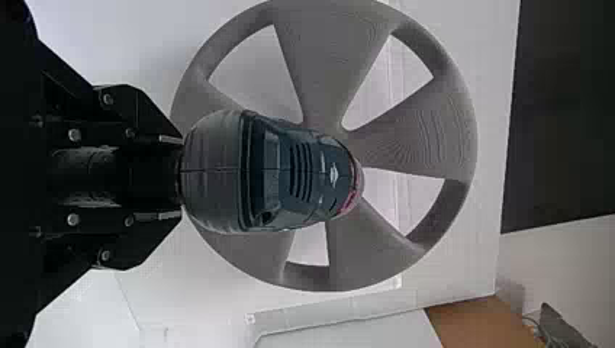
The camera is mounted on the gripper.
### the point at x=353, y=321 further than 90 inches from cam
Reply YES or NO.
NO

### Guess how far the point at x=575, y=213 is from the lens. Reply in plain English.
The point at x=575, y=213 sits 48.5 inches from the camera.

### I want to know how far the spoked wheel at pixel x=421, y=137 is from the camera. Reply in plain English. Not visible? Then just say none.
Measured from the camera, the spoked wheel at pixel x=421, y=137 is 10.9 inches away.

